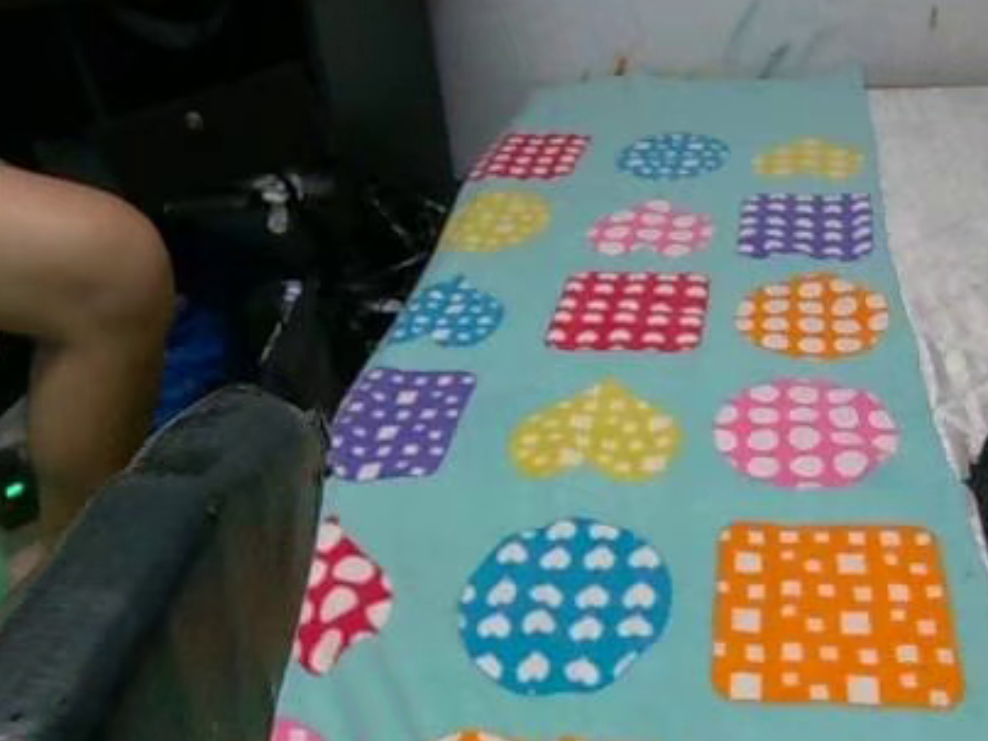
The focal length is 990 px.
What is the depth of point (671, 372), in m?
0.783
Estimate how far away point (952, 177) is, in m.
1.040
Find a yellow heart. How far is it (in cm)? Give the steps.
Position in the image: (610, 431)
Edges: (517, 428), (681, 433)
Size in the image = sqrt((681 - 517)^2 + (433 - 428)^2) = 164 px
Real size ≈ 12.2 cm
Depth = focal length * real size / size in the image = 990 * 12.2 / 164 = 73.6 cm
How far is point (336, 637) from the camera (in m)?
0.586
